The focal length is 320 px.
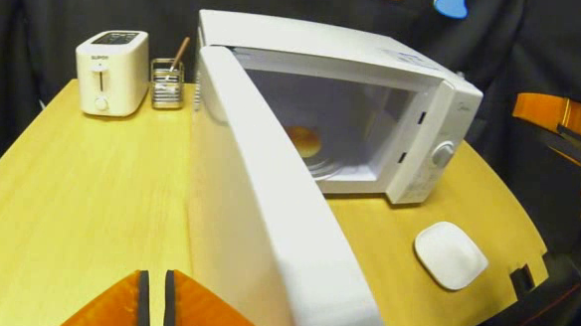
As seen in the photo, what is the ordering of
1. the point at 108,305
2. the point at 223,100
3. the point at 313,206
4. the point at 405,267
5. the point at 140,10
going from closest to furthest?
the point at 108,305 → the point at 313,206 → the point at 223,100 → the point at 405,267 → the point at 140,10

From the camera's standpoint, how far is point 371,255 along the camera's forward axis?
0.43m

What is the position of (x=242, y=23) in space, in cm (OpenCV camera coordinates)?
(-5.5, -22.6, 41.6)

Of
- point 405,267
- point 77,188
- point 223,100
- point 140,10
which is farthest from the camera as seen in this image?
point 140,10

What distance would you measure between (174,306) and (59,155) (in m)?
0.45

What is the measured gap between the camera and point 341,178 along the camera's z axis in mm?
476

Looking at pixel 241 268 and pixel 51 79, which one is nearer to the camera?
pixel 241 268

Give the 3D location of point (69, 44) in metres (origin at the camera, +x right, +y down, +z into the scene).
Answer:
(-0.565, -0.371, 0.639)

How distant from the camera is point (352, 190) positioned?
0.49 m

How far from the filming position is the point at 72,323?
0.251ft

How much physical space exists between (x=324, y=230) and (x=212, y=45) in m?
0.25

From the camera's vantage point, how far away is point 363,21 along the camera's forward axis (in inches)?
30.15

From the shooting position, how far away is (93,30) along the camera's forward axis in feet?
2.11

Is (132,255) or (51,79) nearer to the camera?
(132,255)

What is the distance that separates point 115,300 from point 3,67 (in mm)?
851

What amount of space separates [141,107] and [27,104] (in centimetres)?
43.3

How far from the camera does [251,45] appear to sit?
0.31 metres

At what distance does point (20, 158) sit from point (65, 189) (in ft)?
0.41

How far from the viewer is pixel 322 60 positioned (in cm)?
33.3

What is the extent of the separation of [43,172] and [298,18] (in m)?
0.70

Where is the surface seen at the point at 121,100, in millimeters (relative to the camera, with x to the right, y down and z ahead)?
(-312, -135, 525)

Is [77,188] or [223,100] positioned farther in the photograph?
[77,188]

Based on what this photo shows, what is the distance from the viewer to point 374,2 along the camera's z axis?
29.02 inches
